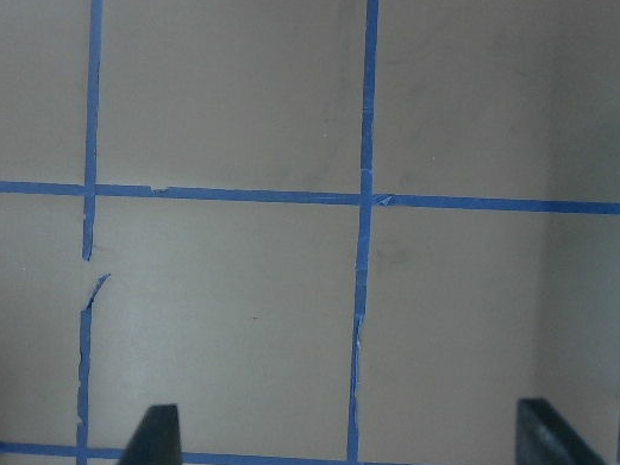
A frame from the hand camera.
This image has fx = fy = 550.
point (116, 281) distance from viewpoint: 20 in
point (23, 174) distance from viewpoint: 19 in
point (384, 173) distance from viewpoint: 19 in
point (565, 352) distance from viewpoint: 19 in
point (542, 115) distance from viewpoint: 19 in
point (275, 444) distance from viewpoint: 20 in
